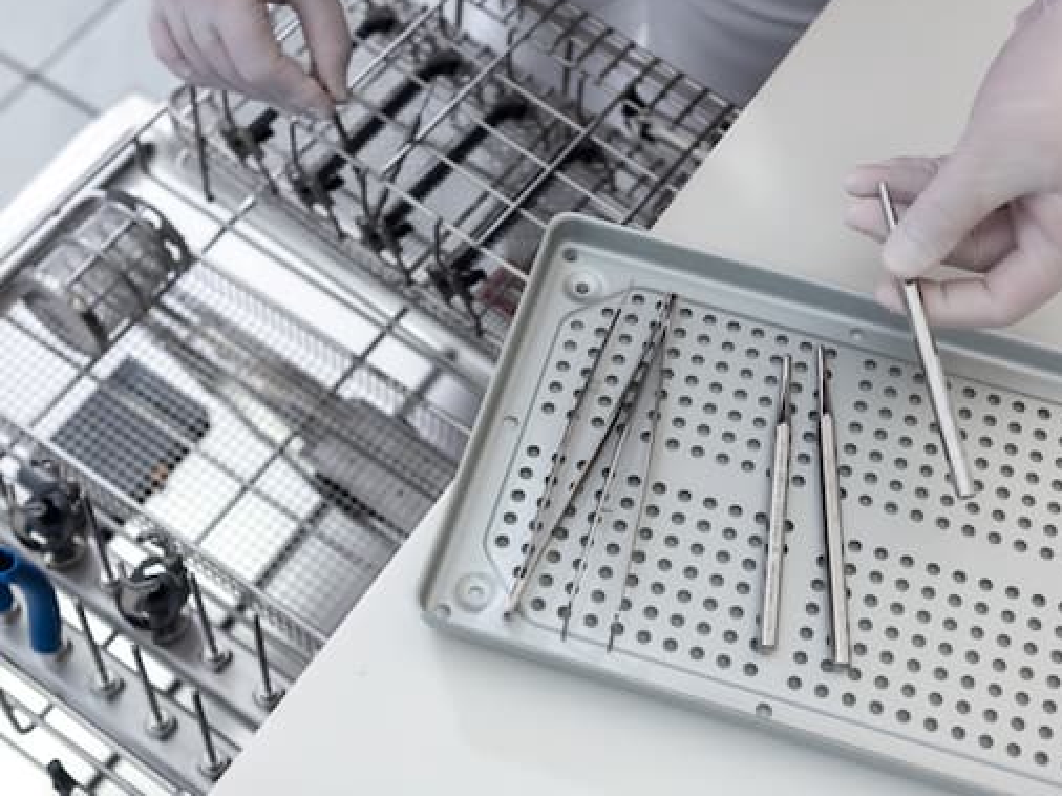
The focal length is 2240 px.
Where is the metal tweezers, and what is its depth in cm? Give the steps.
Location: (592, 456)
Edges: (504, 616), (668, 292)
Size in the image = √((668 − 504)² + (616 − 292)²) = 363 px
Actual size ≈ 14.5 cm
Depth = focal length × actual size / size in the image = 2240 × 14.5 / 363 = 89.5 cm
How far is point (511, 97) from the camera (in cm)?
113.3
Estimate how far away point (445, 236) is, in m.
1.097
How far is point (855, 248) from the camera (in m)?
0.971
